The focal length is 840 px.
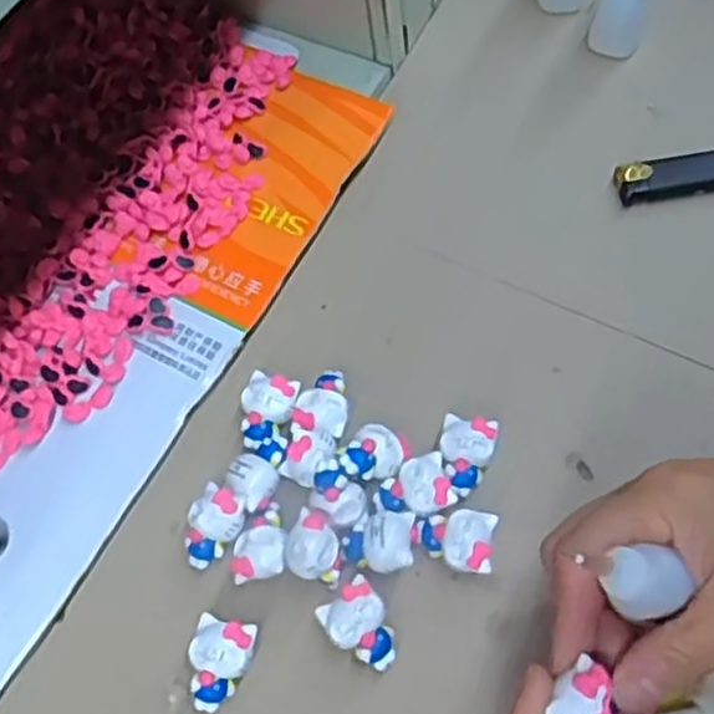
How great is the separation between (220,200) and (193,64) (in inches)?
3.97

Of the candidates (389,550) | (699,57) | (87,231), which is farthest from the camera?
(699,57)

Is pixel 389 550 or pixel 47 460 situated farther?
pixel 47 460

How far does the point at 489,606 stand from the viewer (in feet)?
1.197

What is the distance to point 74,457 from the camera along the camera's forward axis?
0.405 m

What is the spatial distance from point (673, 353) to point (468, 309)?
0.342ft

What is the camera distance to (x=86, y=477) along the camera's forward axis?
0.402 meters

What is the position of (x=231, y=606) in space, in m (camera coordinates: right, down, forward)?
(-0.053, 0.107, 0.375)

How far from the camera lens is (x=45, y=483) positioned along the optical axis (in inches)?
15.79

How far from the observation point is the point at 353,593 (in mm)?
358

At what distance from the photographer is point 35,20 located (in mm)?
509

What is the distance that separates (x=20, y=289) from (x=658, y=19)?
405 mm

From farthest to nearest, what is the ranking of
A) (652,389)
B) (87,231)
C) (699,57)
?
(699,57), (87,231), (652,389)

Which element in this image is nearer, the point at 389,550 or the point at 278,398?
the point at 389,550

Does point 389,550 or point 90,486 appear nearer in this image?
point 389,550

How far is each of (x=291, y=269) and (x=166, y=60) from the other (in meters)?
0.160

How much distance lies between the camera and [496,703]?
1.145 ft

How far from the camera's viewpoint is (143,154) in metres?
0.465

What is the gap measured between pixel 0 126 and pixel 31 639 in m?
0.283

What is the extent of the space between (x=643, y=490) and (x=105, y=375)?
26.0cm

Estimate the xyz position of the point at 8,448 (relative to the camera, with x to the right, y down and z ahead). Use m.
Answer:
(-0.162, 0.042, 0.407)

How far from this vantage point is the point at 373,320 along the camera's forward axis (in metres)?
0.436

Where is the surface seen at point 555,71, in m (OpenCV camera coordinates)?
(0.123, -0.178, 0.505)
